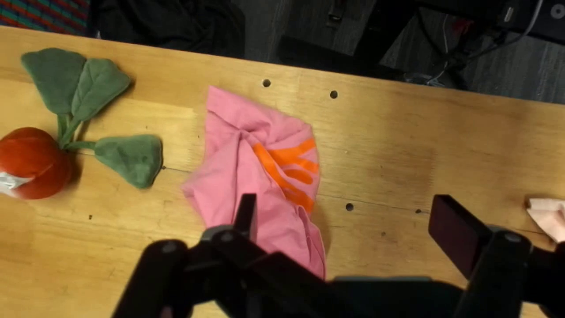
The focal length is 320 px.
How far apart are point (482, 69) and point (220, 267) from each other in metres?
1.398

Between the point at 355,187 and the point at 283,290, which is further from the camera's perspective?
the point at 355,187

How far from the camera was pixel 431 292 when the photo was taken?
9.1 cm

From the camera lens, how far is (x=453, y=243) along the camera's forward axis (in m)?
0.138

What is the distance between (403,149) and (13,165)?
16.30 inches

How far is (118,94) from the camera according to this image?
15.72 inches

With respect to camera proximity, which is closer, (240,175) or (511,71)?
(240,175)

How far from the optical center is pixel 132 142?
1.258ft

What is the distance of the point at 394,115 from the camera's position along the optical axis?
1.220ft

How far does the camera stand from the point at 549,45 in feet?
3.938

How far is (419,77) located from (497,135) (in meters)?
0.876

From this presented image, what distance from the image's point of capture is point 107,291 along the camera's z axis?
40.6cm

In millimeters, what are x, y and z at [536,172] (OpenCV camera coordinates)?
(281, 13, 359)

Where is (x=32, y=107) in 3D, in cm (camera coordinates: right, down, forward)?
(-31.8, -6.7, 40.9)

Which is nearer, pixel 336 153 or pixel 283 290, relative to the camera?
pixel 283 290

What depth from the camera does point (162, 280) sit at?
92 millimetres

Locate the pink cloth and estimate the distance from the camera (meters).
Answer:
(238, 176), 0.326 meters

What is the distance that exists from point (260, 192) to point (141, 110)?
19.3cm
